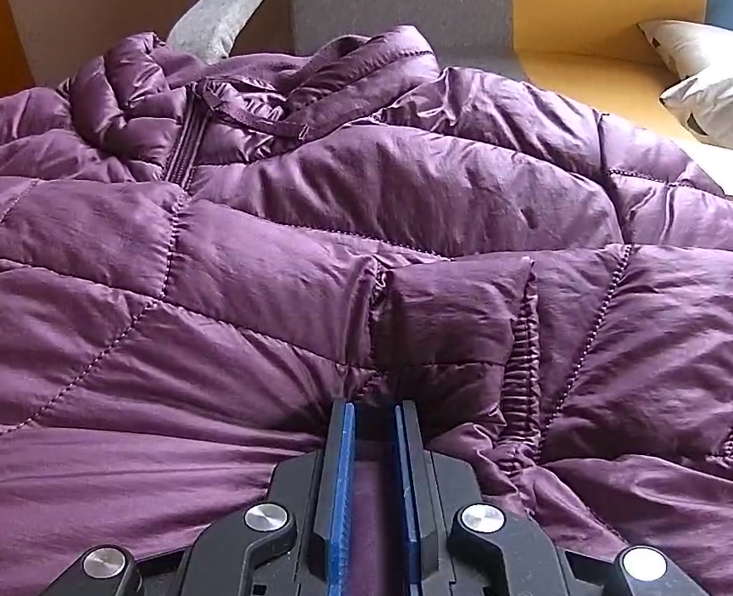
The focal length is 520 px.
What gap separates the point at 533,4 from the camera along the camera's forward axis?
0.741m

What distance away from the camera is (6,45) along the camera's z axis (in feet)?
3.629

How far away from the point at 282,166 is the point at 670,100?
20.40 inches

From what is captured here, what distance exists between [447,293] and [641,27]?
0.905m

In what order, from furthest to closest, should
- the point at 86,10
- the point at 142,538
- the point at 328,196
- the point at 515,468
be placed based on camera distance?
the point at 86,10, the point at 328,196, the point at 515,468, the point at 142,538

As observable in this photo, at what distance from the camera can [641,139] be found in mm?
182

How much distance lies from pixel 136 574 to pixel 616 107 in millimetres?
733

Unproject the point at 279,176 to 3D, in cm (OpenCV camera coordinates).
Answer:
(-2.9, -4.0, 16.8)

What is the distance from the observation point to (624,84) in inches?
26.71

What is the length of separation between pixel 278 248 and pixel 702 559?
0.416 ft

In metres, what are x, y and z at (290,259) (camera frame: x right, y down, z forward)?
(-0.020, -0.010, 0.134)

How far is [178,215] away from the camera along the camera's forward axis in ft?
0.473

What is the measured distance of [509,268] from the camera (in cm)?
12.9

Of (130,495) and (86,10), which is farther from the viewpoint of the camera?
(86,10)

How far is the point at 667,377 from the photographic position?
0.355 feet

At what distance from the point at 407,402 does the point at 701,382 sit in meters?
0.072

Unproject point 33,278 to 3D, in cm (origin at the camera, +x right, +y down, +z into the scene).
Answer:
(-9.4, -0.5, 12.6)

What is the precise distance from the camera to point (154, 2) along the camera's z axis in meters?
1.085

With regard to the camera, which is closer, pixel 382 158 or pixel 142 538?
pixel 142 538

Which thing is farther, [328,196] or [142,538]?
[328,196]

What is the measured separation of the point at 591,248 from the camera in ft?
0.492

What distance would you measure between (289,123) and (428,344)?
0.111 metres

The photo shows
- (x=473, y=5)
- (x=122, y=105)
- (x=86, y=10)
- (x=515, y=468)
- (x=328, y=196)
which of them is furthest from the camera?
(x=86, y=10)
